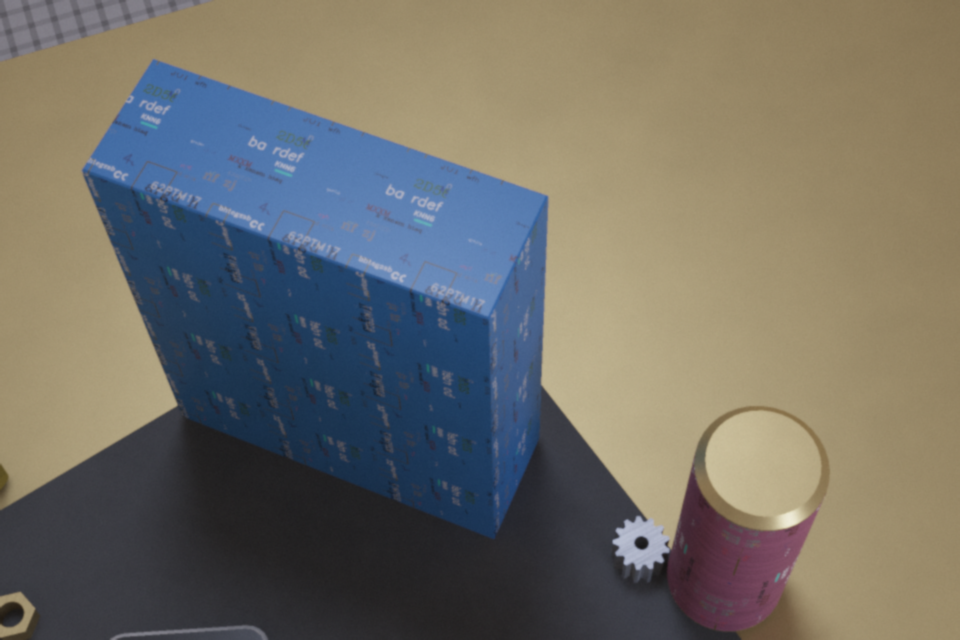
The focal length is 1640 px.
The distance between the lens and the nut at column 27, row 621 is 74.5 centimeters.
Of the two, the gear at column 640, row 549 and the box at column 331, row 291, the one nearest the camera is the box.
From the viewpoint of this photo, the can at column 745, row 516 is 63.3 centimeters away.
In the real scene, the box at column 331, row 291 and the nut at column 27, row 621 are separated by 24.7 centimeters, point to point.
